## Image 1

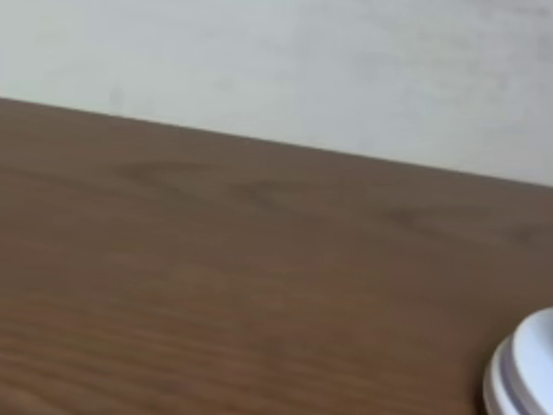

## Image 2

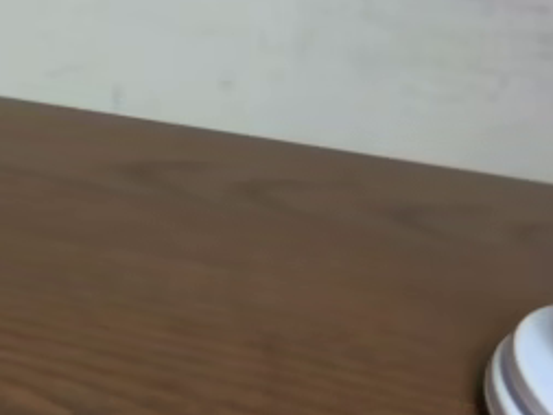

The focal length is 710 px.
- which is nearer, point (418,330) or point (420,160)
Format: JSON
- {"value": "point (418,330)"}
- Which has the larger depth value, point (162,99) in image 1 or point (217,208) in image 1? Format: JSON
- {"value": "point (162,99) in image 1"}
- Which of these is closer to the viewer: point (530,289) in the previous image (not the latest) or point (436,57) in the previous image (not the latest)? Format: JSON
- {"value": "point (530,289) in the previous image (not the latest)"}
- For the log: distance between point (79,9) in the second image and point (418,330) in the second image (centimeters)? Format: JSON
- {"value_cm": 35.1}
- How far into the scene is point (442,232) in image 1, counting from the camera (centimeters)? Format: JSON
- {"value_cm": 54.3}
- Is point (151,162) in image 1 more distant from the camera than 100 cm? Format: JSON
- {"value": false}
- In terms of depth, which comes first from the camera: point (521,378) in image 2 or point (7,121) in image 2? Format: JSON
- {"value": "point (521,378) in image 2"}
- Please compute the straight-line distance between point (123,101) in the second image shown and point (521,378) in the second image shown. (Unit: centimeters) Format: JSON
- {"value_cm": 38.2}
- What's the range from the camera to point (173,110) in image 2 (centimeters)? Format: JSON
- {"value_cm": 60.4}
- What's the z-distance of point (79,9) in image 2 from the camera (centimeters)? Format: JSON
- {"value_cm": 55.4}
